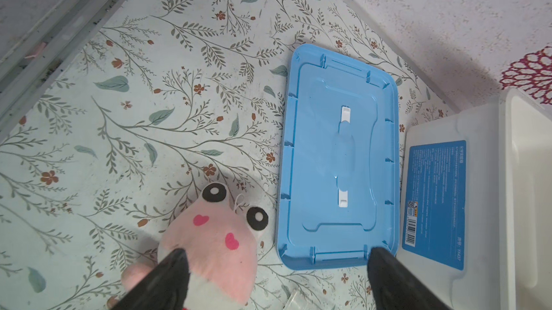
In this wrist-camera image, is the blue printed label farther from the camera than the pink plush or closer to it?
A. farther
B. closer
A
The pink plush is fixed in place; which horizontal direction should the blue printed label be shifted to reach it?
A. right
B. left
B
